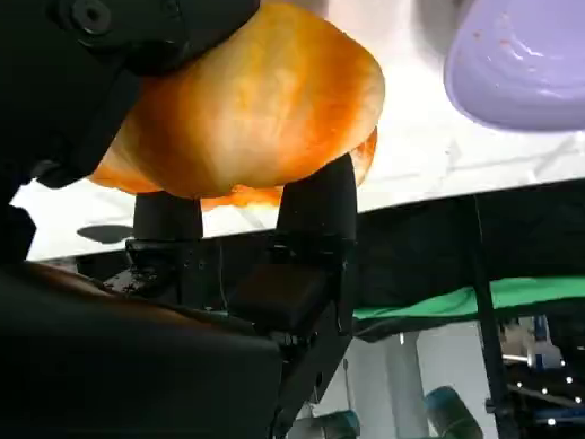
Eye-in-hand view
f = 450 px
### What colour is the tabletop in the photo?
White

### When you look at this photo, can you tell me which of the two, the spot at 555,49 or the surface at 425,233, is positioned farther away from the camera that took it?
surface at 425,233

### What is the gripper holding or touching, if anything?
A rounded, orange-and-cream, bread-like object

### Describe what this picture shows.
A black robotic gripper is at a rounded orange-and-cream object over a white surface, with a light purple container nearby and a green strip of material and other items in the background.

### Is the camera more than 100 inches away from the surface at 377,428?
No.

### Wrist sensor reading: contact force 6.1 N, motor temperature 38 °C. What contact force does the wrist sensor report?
The wrist sensor reports a contact force of 6.1 N.

